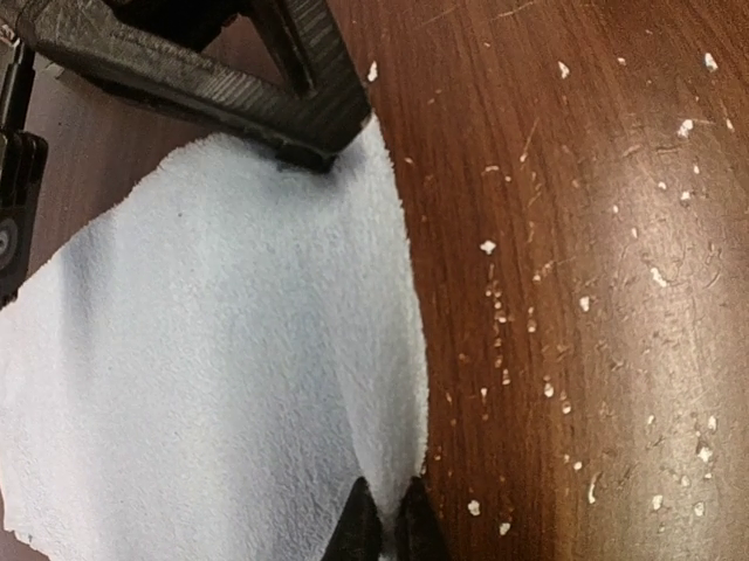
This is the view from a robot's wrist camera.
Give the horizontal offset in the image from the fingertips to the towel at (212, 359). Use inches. 2.2 left
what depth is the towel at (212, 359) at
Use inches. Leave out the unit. 4.6
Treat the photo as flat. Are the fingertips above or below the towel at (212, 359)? below
